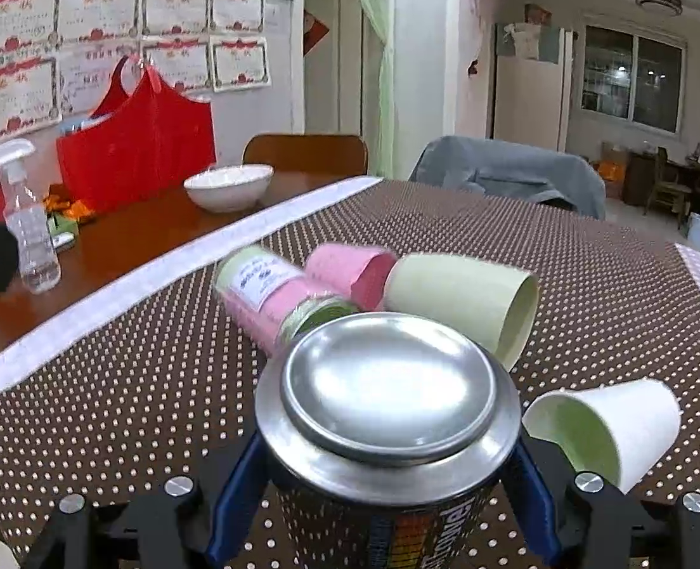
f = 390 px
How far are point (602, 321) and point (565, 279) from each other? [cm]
Best guess: 9.2 centimeters.
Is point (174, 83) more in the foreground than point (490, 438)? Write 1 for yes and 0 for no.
0
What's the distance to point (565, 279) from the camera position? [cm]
The camera is 40.6 centimeters from point (565, 279).
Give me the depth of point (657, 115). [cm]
328.6 centimeters from the camera.
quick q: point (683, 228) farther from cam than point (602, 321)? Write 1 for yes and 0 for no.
1
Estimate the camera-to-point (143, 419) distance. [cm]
Approximately 23.7 centimeters.
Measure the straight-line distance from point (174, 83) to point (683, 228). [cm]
440.5 centimeters
